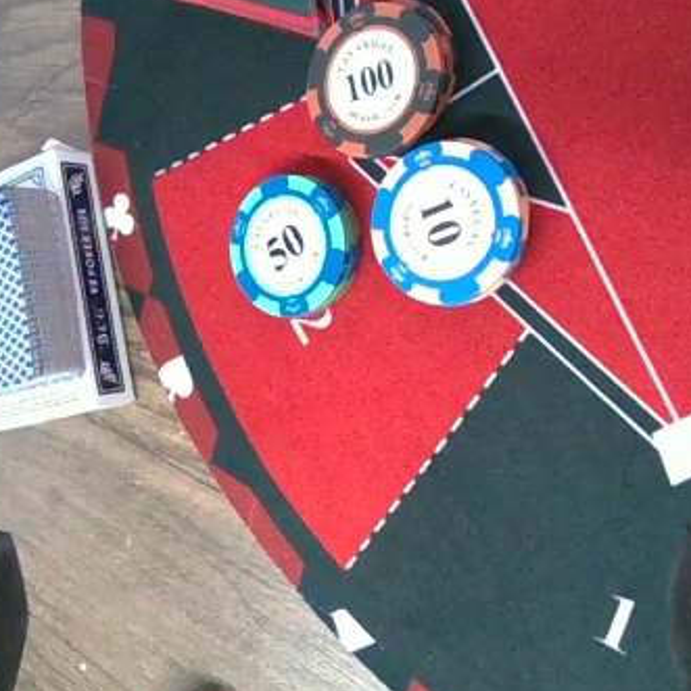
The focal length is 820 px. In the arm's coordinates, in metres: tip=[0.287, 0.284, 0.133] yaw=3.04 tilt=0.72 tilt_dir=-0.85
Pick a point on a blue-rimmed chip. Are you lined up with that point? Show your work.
Blue-rimmed chip: at (297, 230)
Spot straight below the gripper: (609, 443)
Gap right in the picture ≈ -0.082 m
Gap up in the picture ≈ 0.053 m
Picture right, in the arm's axes = (cos(yaw), sin(yaw)) = (cos(3.04), sin(3.04)) = (-0.995, 0.101)
Picture up, in the arm's axes = (-sin(yaw), cos(yaw)) = (-0.101, -0.995)
Move = gap right × picture right + gap up × picture up = -0.082 × (-0.995, 0.101) + 0.053 × (-0.101, -0.995) = (0.076, -0.061) m
Goal = tip + move = (0.287, 0.284) + (0.076, -0.061) = (0.363, 0.223) m
Length of the move = √(0.076² + (-0.061)²) = 0.097 m
Lined up (within 0.02 m)? 0.097 ≥ 0.02, so no
